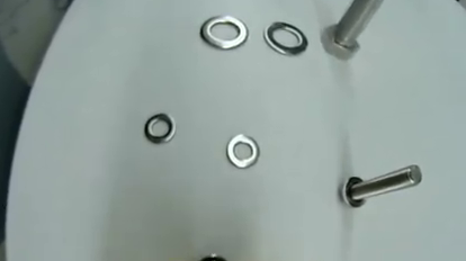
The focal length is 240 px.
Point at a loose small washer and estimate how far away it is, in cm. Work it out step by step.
Pixel: (159, 127)
Opposite edges: (144, 128), (175, 128)
Size in pixels = 175 - 144 = 31 px
True size ≈ 1.9 cm
Distance from the camera = focal length × true size / size in pixels = 240 × 1.9 / 31 = 14.7 cm
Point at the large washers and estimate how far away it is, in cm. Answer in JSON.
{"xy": [225, 32], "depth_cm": 16.2}
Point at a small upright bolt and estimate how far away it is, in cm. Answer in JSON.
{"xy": [384, 185], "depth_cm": 9.4}
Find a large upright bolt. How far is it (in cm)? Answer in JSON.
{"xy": [352, 18], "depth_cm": 12.3}
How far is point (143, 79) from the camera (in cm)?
15.2
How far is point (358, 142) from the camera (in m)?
0.140
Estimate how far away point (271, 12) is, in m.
0.169
